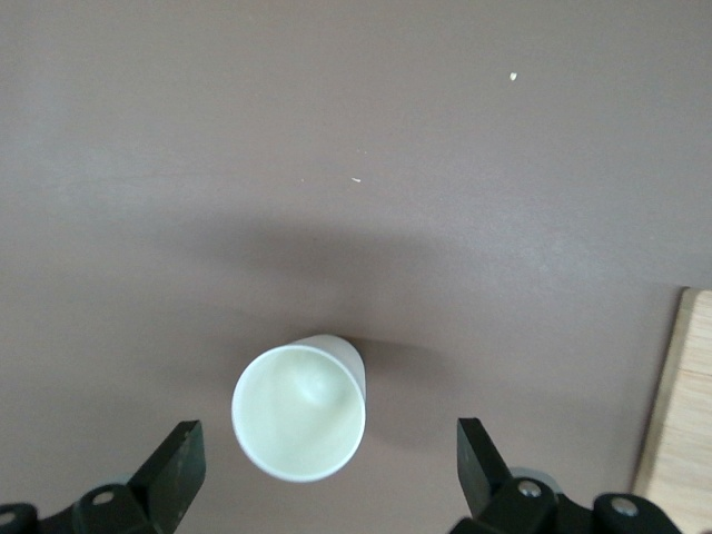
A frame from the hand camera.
Depth to the surface at 686,99, please. (in millimeters) Return JSON.
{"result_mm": 274}

Give an estimate of the distance between the surface at 433,461 and the surface at 293,511. (in millimeters) Return JSON.
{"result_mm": 114}

What's the camera's distance to the surface at 494,159 in millimeters? Return JSON.
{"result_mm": 292}

What's the camera depth reading for the surface at 506,41 in millimeters? Return JSON.
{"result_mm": 287}

What distance is there between the surface at 51,413 and the surface at 506,41 in millimeters? Return JSON.
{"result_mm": 447}

